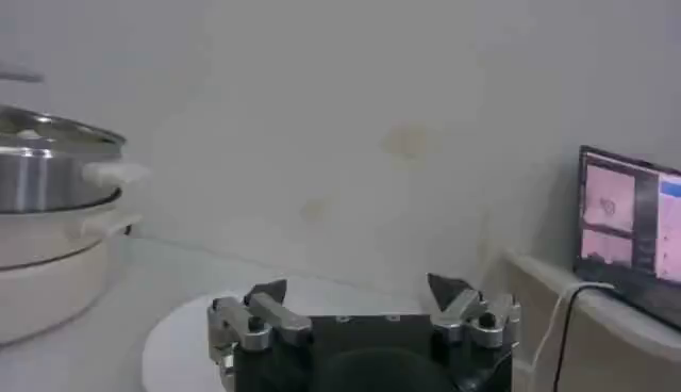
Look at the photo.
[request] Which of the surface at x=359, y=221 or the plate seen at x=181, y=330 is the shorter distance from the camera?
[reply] The plate seen at x=181, y=330.
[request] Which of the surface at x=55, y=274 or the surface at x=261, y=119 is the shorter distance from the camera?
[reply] The surface at x=55, y=274.
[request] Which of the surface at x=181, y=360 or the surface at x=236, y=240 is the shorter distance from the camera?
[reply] The surface at x=181, y=360.
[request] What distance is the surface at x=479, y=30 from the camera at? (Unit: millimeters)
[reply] 657 mm.
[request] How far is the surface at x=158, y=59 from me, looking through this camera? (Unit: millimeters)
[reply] 666 mm.
